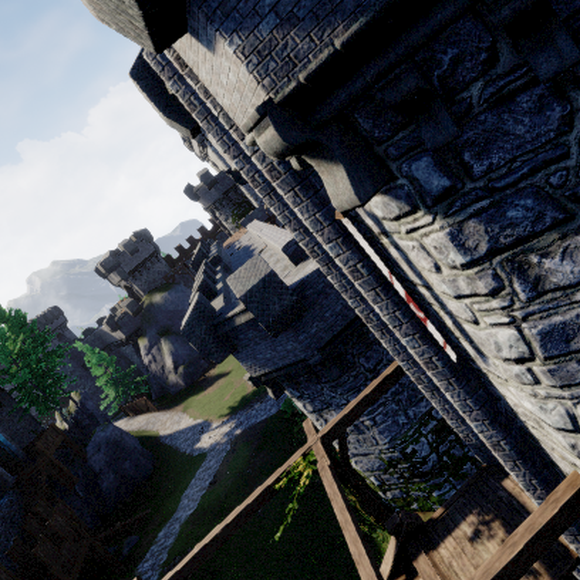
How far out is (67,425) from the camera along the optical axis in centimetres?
4344

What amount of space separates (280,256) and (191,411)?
28.6 meters

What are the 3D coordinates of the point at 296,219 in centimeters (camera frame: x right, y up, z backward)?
(14, 150, -940)

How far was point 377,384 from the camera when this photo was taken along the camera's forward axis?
12204 mm

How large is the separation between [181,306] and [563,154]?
5532cm

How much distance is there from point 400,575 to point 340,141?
35.5ft

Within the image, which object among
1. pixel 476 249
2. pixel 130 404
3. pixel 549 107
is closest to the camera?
pixel 549 107

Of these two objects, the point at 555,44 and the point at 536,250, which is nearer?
the point at 555,44

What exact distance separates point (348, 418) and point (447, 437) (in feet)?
22.0

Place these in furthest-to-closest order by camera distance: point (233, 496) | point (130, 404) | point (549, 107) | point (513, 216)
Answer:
point (130, 404) → point (233, 496) → point (513, 216) → point (549, 107)

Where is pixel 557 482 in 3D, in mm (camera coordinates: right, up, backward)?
(4630, -3270, -8105)

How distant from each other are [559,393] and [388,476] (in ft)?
46.0

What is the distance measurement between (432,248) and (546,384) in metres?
2.20

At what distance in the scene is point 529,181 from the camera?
408 centimetres

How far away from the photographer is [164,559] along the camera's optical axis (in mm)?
25453

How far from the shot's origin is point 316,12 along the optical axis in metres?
3.51

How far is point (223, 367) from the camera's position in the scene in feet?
166

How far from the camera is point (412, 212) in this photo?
4.87m

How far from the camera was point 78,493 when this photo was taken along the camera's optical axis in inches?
1498

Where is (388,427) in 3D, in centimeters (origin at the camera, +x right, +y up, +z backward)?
(353, -475, -1666)

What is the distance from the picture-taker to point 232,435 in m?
36.1

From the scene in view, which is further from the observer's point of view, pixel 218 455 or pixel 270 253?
pixel 218 455

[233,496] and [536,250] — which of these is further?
[233,496]
